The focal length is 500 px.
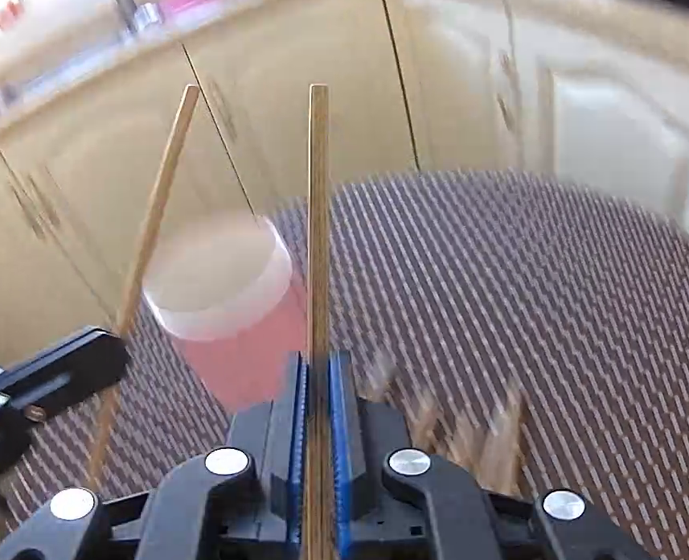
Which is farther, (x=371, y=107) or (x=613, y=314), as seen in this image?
(x=371, y=107)

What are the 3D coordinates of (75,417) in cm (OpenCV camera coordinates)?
(-20.4, 10.9, 33.2)

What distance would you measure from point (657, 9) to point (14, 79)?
151.4cm

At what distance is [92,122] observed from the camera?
827 millimetres

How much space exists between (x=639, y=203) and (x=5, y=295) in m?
1.233

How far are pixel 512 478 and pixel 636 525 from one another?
7.6 cm

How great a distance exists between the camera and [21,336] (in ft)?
3.359

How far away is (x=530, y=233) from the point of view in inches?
14.19

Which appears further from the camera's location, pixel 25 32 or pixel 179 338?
pixel 25 32

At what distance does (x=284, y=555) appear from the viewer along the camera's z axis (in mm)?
67

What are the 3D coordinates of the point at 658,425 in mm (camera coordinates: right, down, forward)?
(180, 85, 234)

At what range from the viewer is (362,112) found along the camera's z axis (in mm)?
1059

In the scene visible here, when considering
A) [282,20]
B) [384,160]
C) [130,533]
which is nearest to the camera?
[130,533]

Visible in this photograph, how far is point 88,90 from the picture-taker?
78.6cm

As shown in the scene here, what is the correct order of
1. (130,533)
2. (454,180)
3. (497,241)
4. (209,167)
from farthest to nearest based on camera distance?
(209,167) → (454,180) → (497,241) → (130,533)

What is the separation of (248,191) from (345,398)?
1.004 meters

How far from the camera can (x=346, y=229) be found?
41.2 centimetres

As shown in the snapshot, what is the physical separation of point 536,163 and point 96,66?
2.621 feet

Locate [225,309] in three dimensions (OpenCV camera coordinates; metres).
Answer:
(-0.054, 0.014, 0.222)

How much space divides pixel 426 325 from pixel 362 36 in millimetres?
822

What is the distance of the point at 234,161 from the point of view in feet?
3.289

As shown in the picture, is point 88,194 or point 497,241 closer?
point 497,241

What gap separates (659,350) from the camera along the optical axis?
0.264 meters
